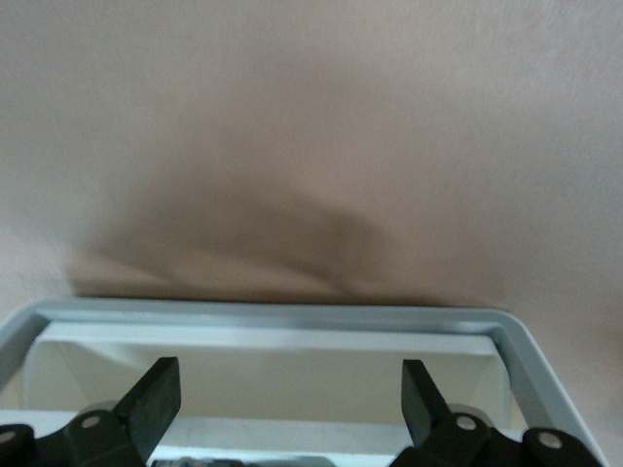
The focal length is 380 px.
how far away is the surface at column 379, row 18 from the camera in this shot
0.140 metres.
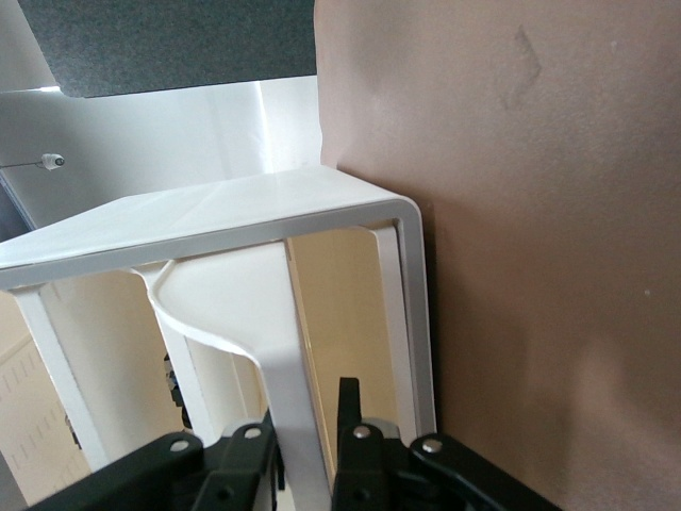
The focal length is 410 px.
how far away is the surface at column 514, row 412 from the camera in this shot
0.181 metres.
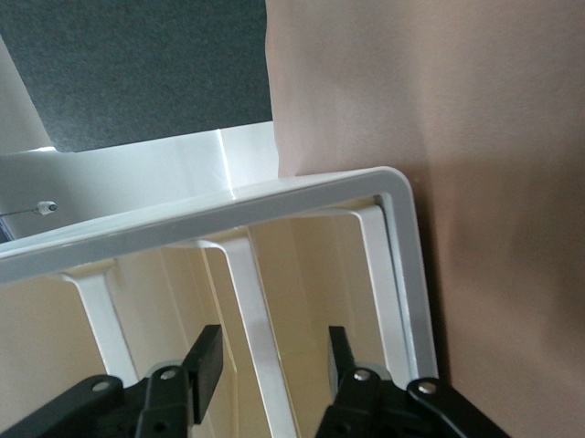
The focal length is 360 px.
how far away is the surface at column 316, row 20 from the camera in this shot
0.282 metres.
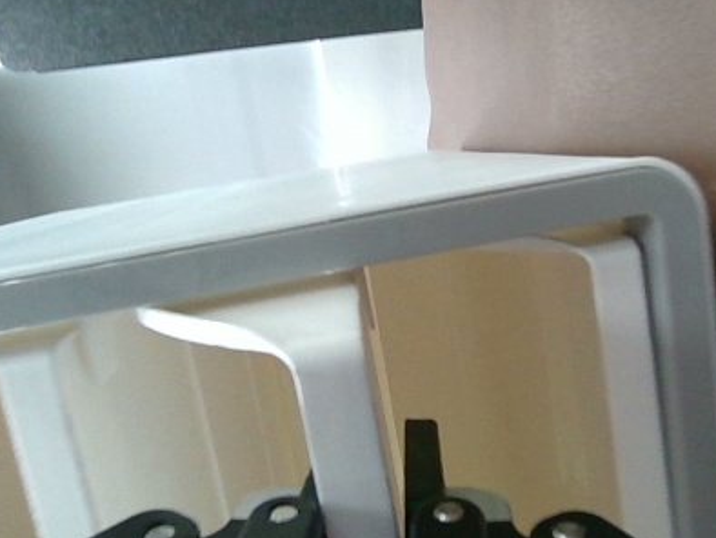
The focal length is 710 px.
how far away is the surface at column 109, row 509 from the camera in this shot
0.177 metres.
